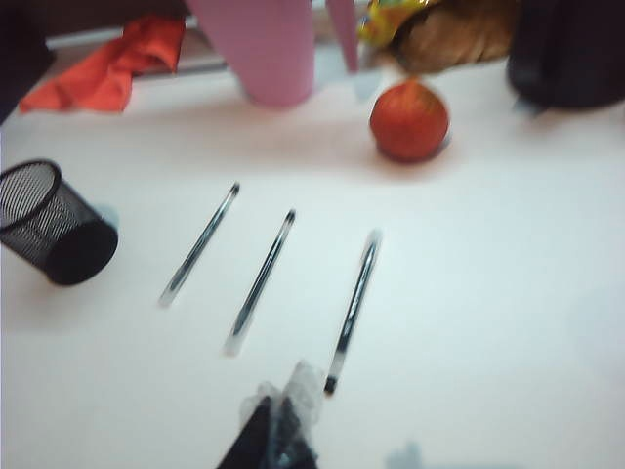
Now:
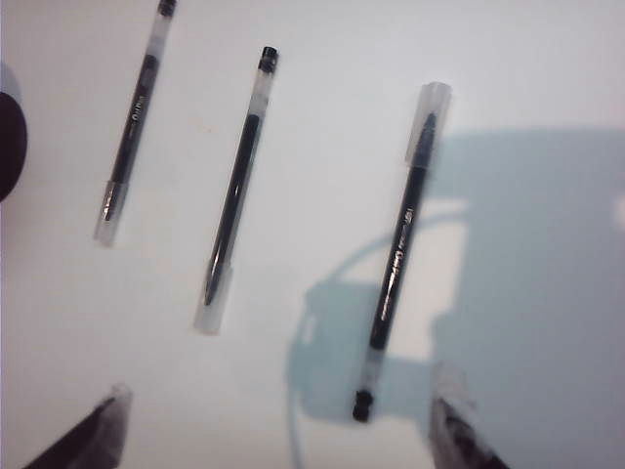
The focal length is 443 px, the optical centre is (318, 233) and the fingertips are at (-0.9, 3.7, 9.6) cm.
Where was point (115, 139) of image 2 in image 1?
[187, 248]
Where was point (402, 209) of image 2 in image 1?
[357, 282]
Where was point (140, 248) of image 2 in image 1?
[191, 306]
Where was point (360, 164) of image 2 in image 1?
[336, 264]
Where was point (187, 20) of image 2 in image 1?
[246, 196]
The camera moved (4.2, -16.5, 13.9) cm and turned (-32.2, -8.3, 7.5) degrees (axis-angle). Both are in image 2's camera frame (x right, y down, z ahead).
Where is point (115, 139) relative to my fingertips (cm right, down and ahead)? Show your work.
Match in image 1: (187, 248)
Lens distortion: small
With the camera's turn undone = (187, 248) rotated by (32.2, 8.3, -7.5) degrees = (228, -5)
Disparity in y = -5 − 139 = -144 px
Pixels from centre = -5 − 233 = -238 px
Depth = (focal length × move down − pixels from centre × move ahead) ÷ disparity = (443 × (-16.5) − (-238) × 13.9) ÷ (-144) = (-7309.5 − (-3308.2)) ÷ (-144) = -4001.3 ÷ (-144) = 27.8 cm
Right of the camera ≈ -12.6 cm
Down from the camera ≈ -5.8 cm
From the fingertips = (right, down, depth) − fingertips = (-12.6, -5.8, 27.8) − (-0.9, 3.7, 9.6) = (-11.7, -9.5, 18.2) cm
Between the fingers? no
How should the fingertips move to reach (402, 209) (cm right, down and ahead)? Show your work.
Match in image 1: (357, 282)
Lens distortion: small
With the camera's turn undone = (357, 282) rotated by (32.2, 8.3, -7.5) degrees = (421, 5)
Disparity in y = 5 − 209 = -204 px
Pixels from centre = 5 − 233 = -228 px
Depth = (focal length × move down − pixels from centre × move ahead) ÷ disparity = (443 × (-16.5) − (-228) × 13.9) ÷ (-204) = (-7309.5 − (-3169.2)) ÷ (-204) = -4140.3 ÷ (-204) = 20.3 cm
Right of the camera = (x − centre x) × depth ÷ focal length = (402 − 318) × 20.3 ÷ 443 = 3.8 cm
Down from the camera = (y − centre y) × depth ÷ focal length = (209 − 233) × 20.3 ÷ 443 = -1.1 cm
From the fingertips = (right, down, depth) − fingertips = (3.8, -1.1, 20.3) − (-0.9, 3.7, 9.6) = (4.7, -4.8, 10.7) cm
Between the fingers? no
